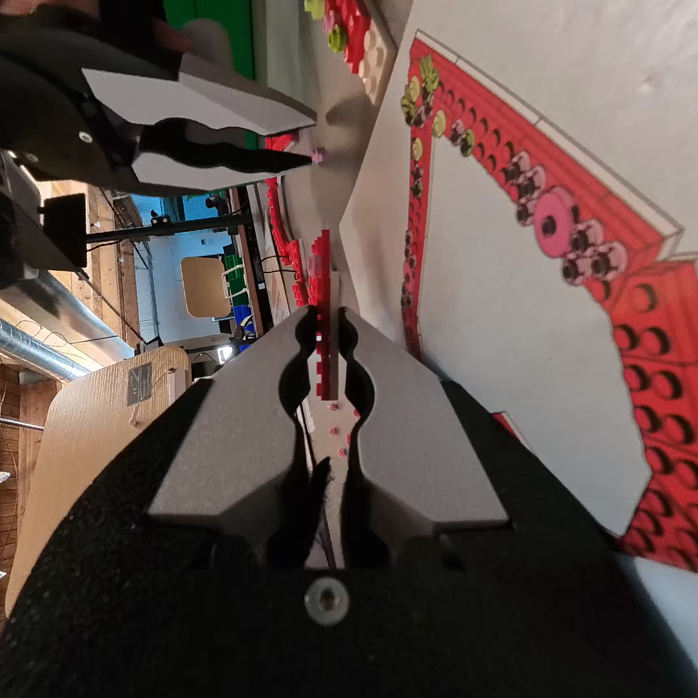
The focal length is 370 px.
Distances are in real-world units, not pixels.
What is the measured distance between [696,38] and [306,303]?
243mm

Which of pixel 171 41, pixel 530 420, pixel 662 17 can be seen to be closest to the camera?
pixel 662 17

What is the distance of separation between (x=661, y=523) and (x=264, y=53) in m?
0.390

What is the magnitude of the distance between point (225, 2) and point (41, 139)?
0.838 ft

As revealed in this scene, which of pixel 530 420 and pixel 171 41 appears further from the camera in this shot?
pixel 171 41

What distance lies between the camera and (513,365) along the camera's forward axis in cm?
8.0

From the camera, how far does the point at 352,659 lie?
0.147 ft

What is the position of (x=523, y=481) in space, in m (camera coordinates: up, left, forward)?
(-0.025, -0.033, 0.073)

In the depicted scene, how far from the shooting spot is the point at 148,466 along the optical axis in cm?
7.0

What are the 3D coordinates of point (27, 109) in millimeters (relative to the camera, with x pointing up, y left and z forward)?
(110, 148, 156)

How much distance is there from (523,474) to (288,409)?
59 mm

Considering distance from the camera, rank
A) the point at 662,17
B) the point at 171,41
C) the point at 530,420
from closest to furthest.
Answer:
the point at 662,17, the point at 530,420, the point at 171,41

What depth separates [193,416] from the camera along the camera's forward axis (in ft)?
0.267

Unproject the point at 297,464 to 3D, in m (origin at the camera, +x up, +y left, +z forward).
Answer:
(-0.023, 0.011, 0.073)

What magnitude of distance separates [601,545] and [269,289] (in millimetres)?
593

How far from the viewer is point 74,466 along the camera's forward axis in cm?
47.7

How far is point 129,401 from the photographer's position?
1.715 ft

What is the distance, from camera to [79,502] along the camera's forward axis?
0.063 metres

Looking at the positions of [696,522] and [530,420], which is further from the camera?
[530,420]

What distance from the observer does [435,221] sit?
0.101 m

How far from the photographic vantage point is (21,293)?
3.076 metres

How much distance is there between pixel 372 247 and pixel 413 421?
3.35 inches
